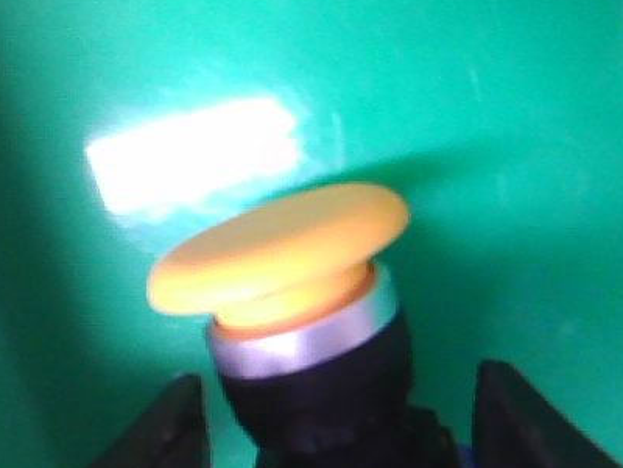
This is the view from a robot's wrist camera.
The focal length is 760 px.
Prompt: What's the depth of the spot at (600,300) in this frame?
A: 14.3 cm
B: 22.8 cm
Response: A: 14.3 cm

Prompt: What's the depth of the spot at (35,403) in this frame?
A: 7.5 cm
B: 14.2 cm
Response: B: 14.2 cm

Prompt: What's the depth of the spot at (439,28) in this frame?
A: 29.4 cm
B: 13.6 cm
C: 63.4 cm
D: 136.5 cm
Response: B: 13.6 cm

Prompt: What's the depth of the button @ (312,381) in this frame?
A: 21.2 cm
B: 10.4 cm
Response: B: 10.4 cm

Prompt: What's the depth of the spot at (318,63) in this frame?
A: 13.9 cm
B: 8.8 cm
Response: A: 13.9 cm

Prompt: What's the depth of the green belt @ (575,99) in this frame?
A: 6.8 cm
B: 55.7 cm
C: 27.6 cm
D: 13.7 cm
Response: D: 13.7 cm

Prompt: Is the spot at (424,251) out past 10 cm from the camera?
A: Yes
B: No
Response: A: Yes

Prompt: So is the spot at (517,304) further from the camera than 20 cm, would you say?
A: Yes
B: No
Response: B: No

